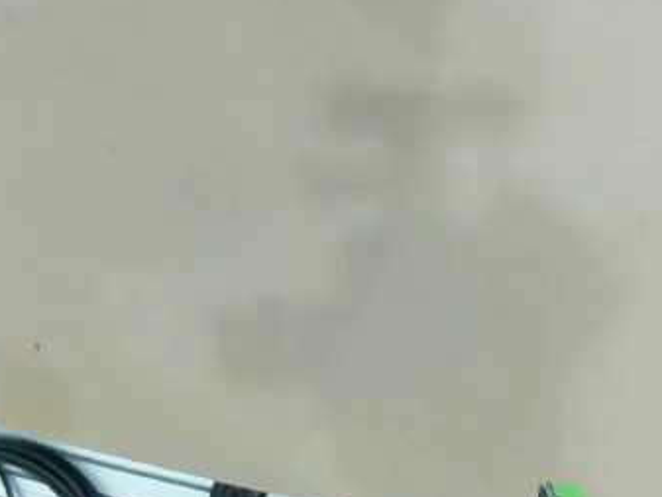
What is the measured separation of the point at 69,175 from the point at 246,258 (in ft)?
0.315

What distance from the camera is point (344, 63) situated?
0.306 meters

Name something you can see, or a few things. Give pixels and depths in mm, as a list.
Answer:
- beige table (283,160): 315 mm

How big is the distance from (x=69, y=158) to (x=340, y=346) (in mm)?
158

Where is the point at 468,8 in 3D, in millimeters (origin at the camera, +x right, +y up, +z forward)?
(59, 105, 296)

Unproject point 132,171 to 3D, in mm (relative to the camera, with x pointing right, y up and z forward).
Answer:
(-92, 37, 324)

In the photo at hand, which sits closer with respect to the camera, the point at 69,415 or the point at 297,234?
the point at 297,234

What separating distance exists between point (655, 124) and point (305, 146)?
0.512 ft

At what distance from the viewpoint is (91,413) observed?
1.132 ft

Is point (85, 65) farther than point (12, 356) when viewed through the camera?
No

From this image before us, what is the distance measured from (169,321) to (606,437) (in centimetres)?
21.7

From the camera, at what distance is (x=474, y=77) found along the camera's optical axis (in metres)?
0.300

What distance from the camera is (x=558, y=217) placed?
0.304 metres

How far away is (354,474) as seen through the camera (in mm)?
334

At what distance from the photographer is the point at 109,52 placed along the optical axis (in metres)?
0.316

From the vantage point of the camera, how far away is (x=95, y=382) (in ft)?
1.122

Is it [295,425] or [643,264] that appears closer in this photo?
[643,264]

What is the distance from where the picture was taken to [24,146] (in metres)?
0.328
